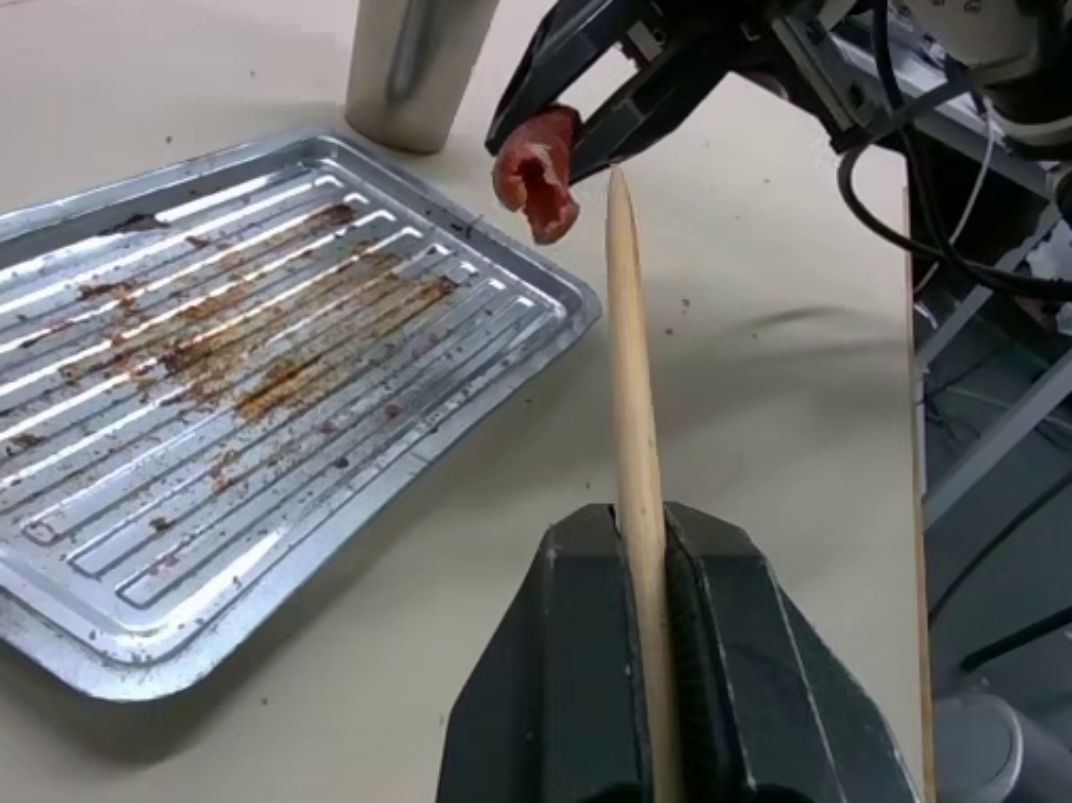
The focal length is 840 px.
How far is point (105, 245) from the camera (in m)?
0.253
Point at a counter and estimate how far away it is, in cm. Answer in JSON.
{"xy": [319, 753], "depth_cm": 17.5}
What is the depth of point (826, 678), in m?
0.067
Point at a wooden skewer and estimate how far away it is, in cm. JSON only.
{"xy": [633, 368], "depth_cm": 10.9}
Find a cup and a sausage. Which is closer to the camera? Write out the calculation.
Cup: pixel (408, 52), depth ≈ 34.3 cm
Sausage: pixel (538, 177), depth ≈ 17.7 cm
Depths: 17.7 < 34.3
Closer: sausage
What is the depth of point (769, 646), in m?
0.068
